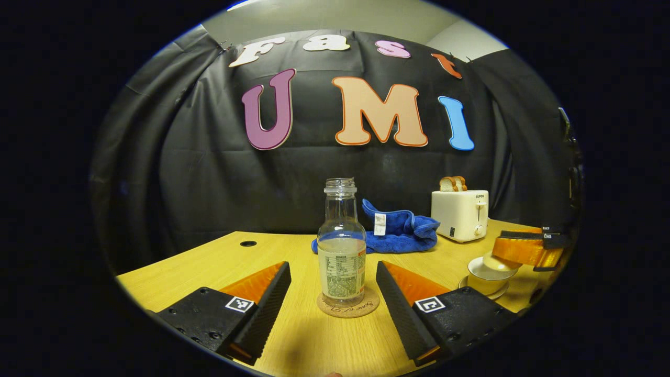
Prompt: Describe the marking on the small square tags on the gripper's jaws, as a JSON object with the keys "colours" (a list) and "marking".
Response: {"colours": ["black", "white"], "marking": "blocky fiducial-style pattern"}

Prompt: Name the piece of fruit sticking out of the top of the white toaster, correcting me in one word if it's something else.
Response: Bread

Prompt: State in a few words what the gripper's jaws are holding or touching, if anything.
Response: Nothing; the jaws are open

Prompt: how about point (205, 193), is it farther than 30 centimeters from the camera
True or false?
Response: True

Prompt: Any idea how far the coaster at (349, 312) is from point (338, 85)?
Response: About 69.5 centimeters apart.

